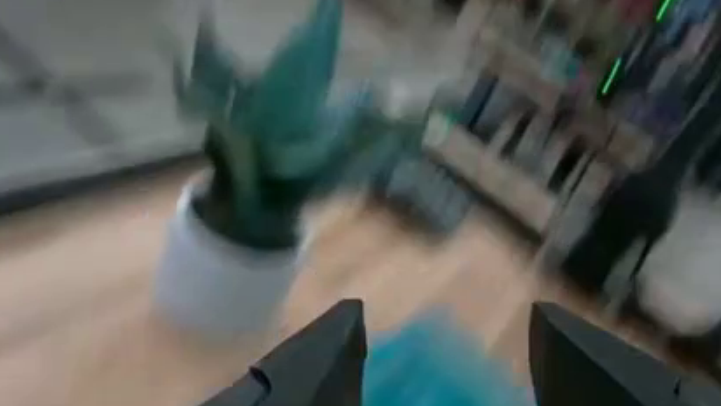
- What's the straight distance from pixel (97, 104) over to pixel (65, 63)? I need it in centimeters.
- My estimate is 28.0 cm.
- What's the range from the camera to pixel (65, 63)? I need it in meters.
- Pixel (65, 63) sits about 2.356 m away.
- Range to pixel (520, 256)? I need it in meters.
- Maybe 0.695 m.
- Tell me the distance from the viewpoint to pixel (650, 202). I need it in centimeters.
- It's roughly 64.3 cm from the lens.
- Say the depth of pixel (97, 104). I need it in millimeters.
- Looks like 2228 mm.
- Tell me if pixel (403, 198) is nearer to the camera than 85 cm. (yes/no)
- Yes
